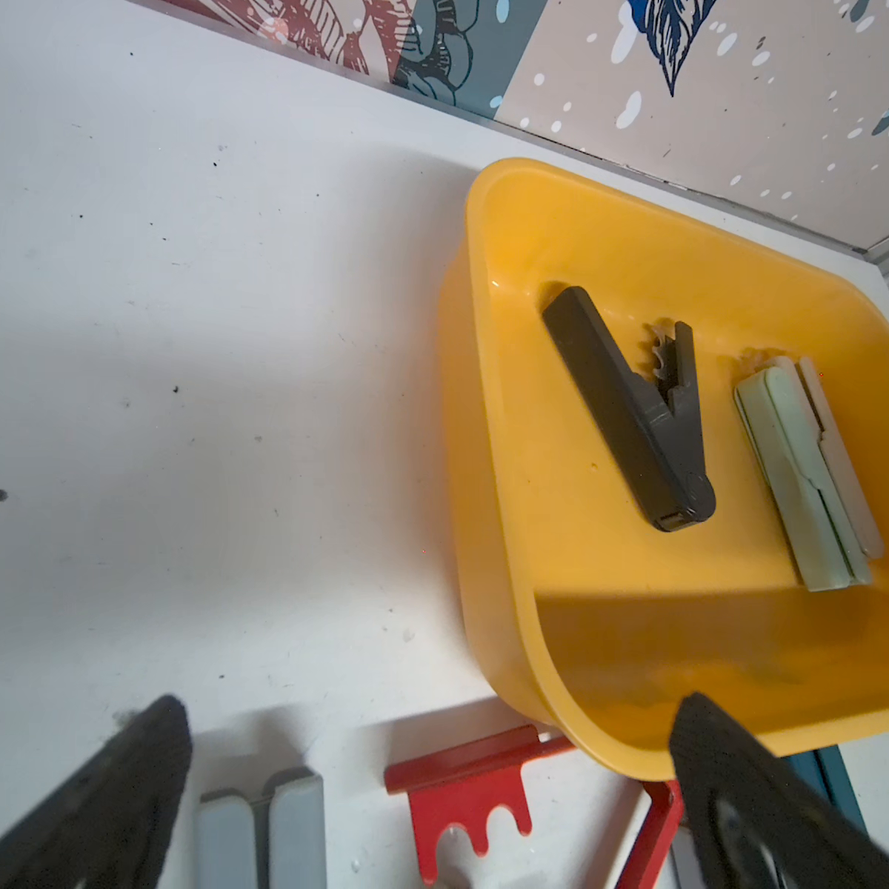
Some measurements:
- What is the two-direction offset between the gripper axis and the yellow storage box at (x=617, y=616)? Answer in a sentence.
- Move 0.096 metres right and 0.103 metres down.
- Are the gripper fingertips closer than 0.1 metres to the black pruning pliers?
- no
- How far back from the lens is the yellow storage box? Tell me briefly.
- Close to 0.253 metres.
